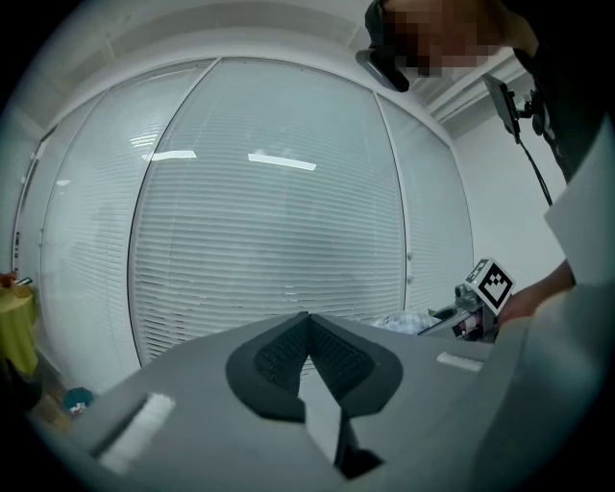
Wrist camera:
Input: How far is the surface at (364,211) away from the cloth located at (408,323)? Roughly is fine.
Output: 0.46m.
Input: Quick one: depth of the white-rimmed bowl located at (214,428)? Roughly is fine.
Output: The camera can't see the white-rimmed bowl from here.
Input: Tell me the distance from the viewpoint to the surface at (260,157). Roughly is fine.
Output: 0.47m.
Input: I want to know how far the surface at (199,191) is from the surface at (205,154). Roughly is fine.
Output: 0.15m.
